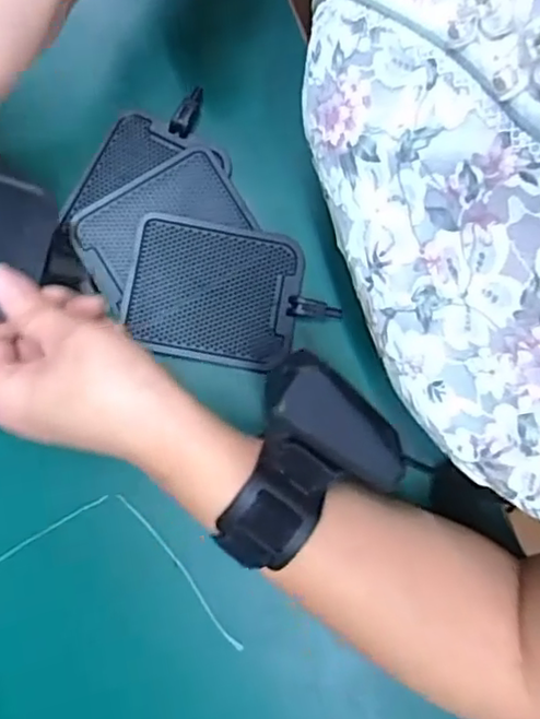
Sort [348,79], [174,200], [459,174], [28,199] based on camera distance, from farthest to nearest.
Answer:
[174,200], [28,199], [348,79], [459,174]

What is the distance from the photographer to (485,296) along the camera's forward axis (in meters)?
0.232

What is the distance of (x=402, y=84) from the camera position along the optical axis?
0.242 m

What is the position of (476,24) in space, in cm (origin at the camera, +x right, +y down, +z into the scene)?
(6.6, -10.8, 21.7)

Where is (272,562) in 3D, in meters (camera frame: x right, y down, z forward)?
(0.000, 0.085, 0.301)

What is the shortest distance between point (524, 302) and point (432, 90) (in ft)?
0.260

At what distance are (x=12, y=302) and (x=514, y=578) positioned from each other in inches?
10.00

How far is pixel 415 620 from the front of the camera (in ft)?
1.003

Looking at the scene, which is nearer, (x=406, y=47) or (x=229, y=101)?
(x=406, y=47)

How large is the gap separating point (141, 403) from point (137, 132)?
19.6 centimetres

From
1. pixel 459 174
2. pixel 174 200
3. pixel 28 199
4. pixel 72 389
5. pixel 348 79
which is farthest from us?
pixel 174 200

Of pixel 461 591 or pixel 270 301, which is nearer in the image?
pixel 461 591

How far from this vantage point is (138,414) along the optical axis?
28.9cm

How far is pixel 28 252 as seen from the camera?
12.94 inches

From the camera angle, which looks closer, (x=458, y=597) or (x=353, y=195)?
(x=353, y=195)

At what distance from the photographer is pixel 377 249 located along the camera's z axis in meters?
0.267

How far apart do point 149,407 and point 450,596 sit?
0.151 meters

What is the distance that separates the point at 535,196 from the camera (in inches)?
8.19

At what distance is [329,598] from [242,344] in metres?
0.148

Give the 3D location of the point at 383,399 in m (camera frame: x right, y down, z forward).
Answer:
(0.063, 0.022, 0.401)

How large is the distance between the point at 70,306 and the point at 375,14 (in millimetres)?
188

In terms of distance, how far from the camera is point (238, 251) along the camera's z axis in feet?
1.305

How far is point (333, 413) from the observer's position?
30.0cm
